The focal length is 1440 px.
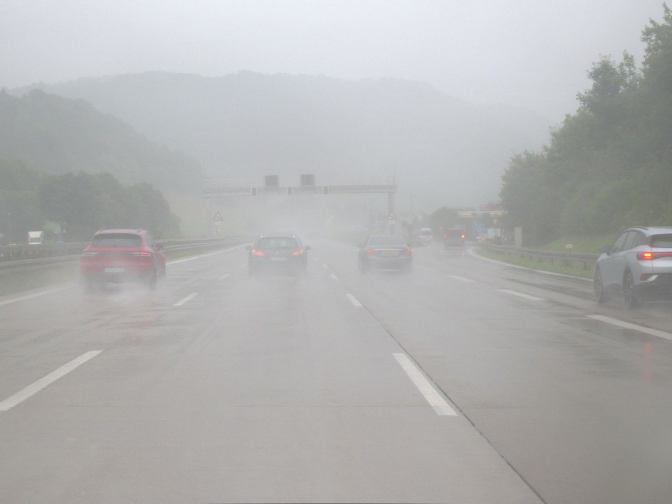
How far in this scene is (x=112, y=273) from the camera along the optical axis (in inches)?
1383

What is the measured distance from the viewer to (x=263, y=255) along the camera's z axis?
4149 cm

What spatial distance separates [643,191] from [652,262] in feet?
162

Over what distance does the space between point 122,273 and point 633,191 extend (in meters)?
44.8

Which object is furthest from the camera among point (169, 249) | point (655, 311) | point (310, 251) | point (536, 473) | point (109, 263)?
point (310, 251)

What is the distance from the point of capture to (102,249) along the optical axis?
3532 cm

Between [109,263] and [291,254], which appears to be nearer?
[109,263]

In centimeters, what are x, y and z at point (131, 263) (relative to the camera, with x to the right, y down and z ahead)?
(-502, 27, 3520)

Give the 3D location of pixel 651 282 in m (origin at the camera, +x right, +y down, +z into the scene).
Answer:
(5.72, 0.54, 26.19)

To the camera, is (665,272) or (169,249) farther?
(169,249)

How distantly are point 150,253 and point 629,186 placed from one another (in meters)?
44.6

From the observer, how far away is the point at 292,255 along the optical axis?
136 feet

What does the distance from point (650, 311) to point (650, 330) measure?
12.2 feet

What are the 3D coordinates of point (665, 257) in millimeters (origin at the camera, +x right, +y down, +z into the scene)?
(5946, 96, 26032)

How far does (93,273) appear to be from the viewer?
1383 inches

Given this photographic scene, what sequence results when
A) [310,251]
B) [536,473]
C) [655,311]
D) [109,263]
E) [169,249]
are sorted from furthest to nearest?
[310,251]
[169,249]
[109,263]
[655,311]
[536,473]

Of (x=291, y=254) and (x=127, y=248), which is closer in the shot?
(x=127, y=248)

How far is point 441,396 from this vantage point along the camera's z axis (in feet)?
44.5

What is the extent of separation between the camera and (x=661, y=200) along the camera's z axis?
62.5 m

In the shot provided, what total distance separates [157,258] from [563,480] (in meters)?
27.2

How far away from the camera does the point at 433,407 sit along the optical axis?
1265cm

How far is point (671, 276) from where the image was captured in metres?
26.0

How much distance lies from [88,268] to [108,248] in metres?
0.68
